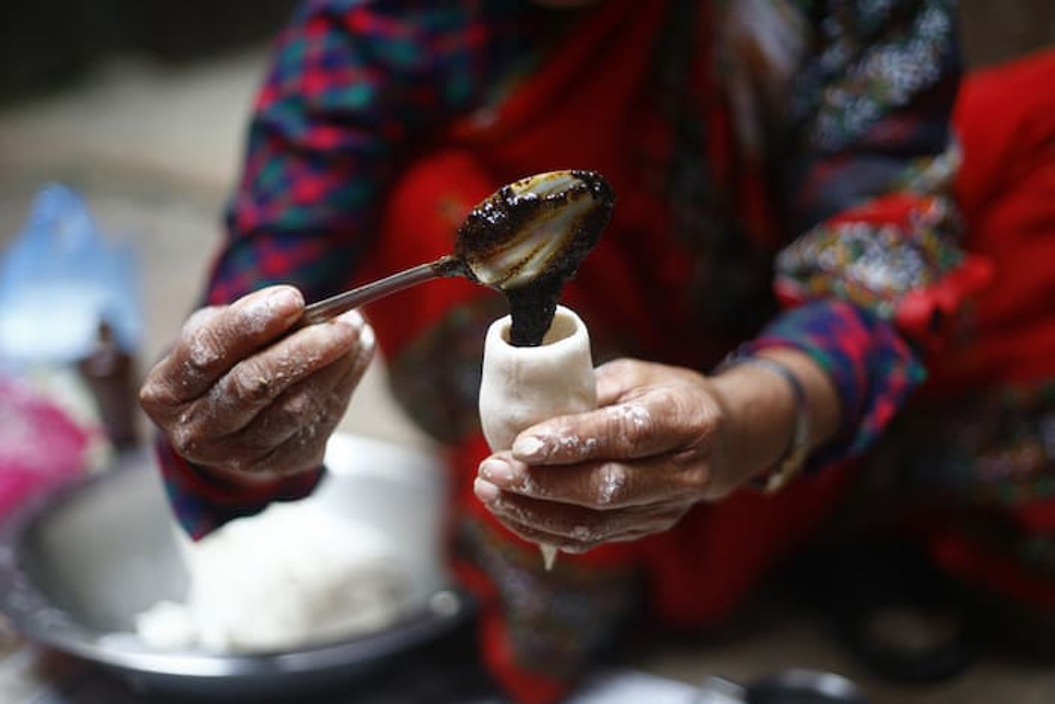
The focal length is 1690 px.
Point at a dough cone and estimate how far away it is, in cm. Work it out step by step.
Pixel: (534, 382)
Edge pixels: (546, 566), (561, 306)
Apparent size = √((561 - 546)² + (566 - 306)²) = 260 px
True size ≈ 8.3 cm
Distance from the camera = focal length × true size / apparent size = 1690 × 8.3 / 260 = 54.0 cm
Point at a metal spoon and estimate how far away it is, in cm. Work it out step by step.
Pixel: (508, 240)
Edge pixels: (300, 321), (614, 198)
Apparent size = √((614 - 300)² + (321 - 198)²) = 337 px
True size ≈ 10.5 cm
Distance from the camera = focal length × true size / apparent size = 1690 × 10.5 / 337 = 52.7 cm
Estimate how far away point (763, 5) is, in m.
0.748
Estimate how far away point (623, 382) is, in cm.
57.4
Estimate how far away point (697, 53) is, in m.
0.746
